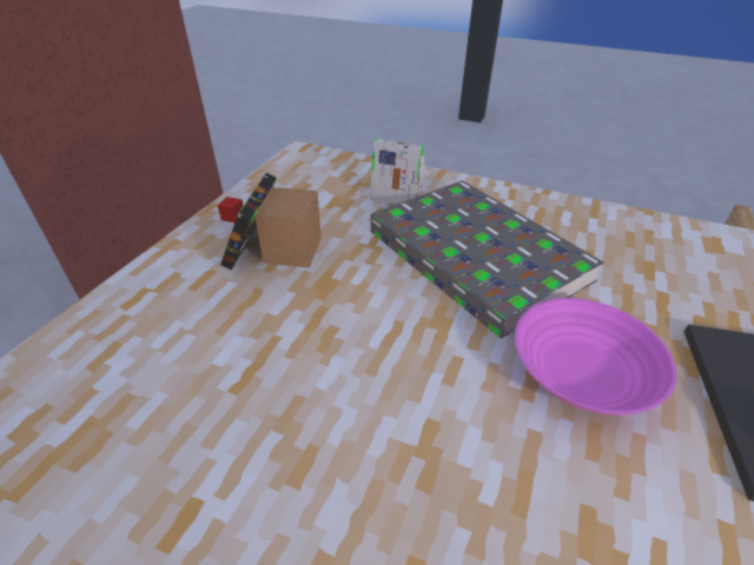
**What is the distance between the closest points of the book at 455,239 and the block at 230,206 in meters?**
0.180

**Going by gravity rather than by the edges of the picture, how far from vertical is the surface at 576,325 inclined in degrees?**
53

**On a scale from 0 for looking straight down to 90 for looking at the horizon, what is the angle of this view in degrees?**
50

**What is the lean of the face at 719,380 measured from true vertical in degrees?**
89

